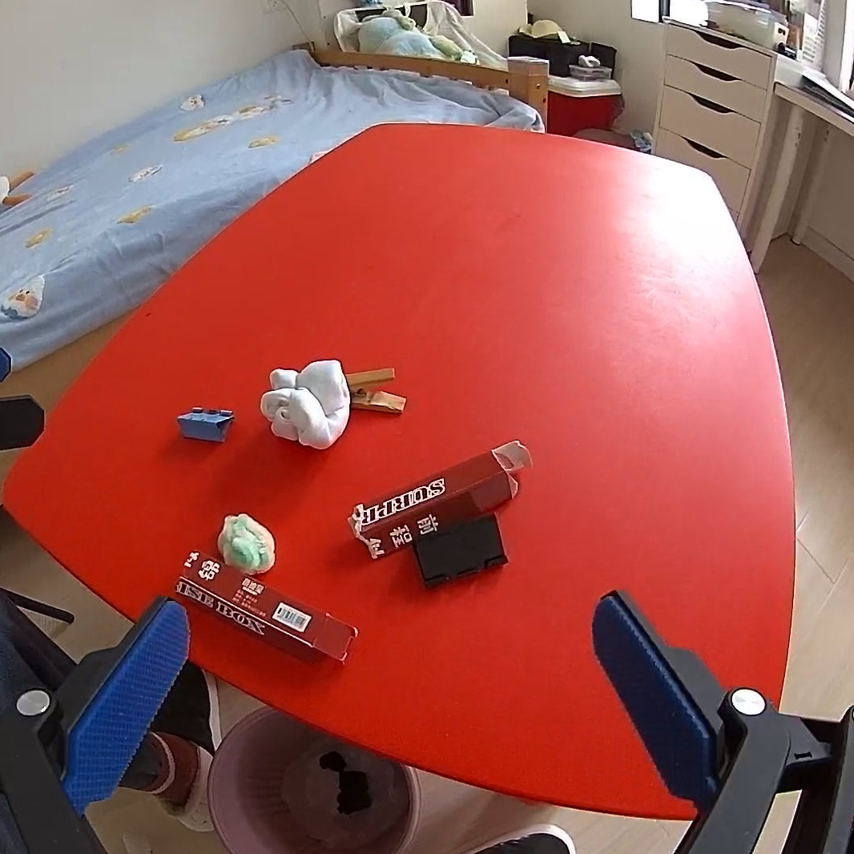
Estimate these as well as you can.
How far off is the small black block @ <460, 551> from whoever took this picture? about 8.9 inches
